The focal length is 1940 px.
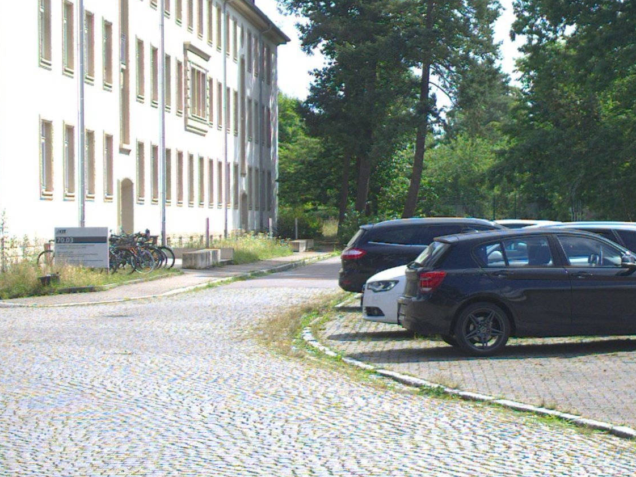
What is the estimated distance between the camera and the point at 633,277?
22424 millimetres

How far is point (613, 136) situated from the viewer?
68.4 m

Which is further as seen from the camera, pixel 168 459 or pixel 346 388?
pixel 346 388

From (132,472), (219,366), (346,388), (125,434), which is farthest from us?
(219,366)

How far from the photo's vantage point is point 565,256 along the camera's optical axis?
22756 mm

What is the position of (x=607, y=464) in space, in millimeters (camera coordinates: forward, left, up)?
(12265, -1836, -1424)

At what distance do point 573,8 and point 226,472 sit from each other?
57.5 metres

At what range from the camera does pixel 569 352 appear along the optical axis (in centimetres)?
2261

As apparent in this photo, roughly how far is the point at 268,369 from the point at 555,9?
56392 millimetres

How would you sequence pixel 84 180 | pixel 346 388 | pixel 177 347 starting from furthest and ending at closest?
pixel 84 180
pixel 177 347
pixel 346 388

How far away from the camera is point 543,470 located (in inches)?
467

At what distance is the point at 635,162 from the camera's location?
6985 cm

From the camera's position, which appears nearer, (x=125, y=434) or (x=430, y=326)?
(x=125, y=434)

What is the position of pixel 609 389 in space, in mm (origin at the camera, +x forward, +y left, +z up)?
(18261, -2744, -1413)

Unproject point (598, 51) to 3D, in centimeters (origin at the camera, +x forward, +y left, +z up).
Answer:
(6853, -990, 657)

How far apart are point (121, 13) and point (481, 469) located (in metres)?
50.2

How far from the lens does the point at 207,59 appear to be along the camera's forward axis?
255ft

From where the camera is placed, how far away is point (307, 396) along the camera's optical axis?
16.9m

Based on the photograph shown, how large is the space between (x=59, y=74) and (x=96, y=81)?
16.2 ft

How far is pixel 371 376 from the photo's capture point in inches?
781

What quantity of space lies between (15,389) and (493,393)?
4440mm

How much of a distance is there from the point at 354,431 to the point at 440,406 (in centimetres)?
228

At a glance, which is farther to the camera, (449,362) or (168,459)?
(449,362)
